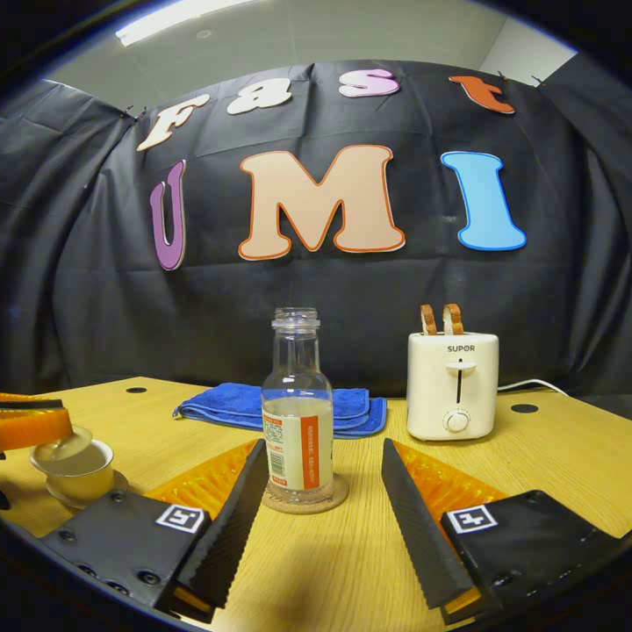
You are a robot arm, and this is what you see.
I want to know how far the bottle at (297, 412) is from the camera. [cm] 21.1cm
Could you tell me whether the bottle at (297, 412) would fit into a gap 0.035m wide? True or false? false
